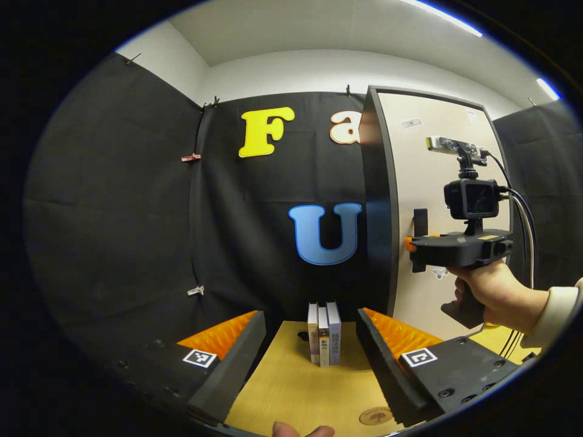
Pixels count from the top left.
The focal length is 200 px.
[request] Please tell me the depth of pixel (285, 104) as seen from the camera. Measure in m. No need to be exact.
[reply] Looks like 0.86 m.
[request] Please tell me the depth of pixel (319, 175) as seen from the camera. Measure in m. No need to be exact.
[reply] Looks like 0.84 m.
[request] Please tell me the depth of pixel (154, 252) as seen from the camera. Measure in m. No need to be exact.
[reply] Looks like 0.60 m.
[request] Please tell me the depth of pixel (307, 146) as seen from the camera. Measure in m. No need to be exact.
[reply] Looks like 0.85 m.
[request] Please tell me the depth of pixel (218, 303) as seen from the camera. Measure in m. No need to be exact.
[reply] Looks like 0.86 m.
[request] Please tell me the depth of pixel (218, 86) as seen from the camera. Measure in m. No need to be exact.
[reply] Looks like 0.92 m.
